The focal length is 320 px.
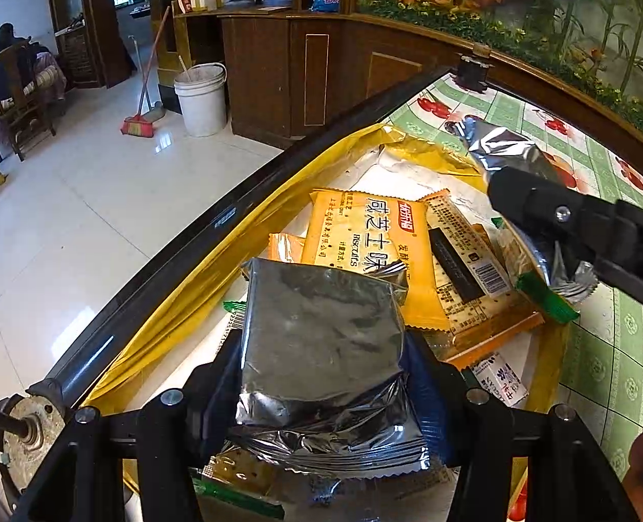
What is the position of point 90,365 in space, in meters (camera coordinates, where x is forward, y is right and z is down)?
(0.150, -0.144, 0.066)

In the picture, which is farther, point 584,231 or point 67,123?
point 67,123

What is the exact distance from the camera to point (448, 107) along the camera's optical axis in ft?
1.312

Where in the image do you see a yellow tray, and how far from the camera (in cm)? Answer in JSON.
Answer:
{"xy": [171, 306], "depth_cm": 14.1}

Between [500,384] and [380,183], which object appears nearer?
[500,384]

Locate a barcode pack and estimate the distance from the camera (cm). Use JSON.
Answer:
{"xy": [468, 265], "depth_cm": 17.5}

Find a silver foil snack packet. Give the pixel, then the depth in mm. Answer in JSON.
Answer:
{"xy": [322, 337], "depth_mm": 110}

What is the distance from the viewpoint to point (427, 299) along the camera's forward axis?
5.61 inches

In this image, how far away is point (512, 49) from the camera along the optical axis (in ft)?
2.799

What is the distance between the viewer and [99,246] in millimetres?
1173

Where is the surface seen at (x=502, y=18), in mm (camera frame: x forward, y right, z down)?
(798, 705, -937)

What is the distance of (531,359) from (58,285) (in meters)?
1.551

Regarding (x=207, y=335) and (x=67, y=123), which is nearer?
(x=207, y=335)

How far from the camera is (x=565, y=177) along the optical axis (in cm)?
31.8

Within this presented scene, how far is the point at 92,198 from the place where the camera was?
1367 mm

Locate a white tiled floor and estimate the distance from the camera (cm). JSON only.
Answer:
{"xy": [58, 224], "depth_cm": 124.0}

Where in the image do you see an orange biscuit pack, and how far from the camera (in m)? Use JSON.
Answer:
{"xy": [370, 240], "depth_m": 0.166}

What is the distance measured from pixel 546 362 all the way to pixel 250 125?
5.715 ft

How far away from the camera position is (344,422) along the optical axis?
9.5 cm

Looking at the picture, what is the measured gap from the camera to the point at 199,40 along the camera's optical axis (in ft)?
4.838

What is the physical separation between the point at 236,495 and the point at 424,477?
3.28 inches

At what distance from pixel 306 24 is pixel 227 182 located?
830 mm
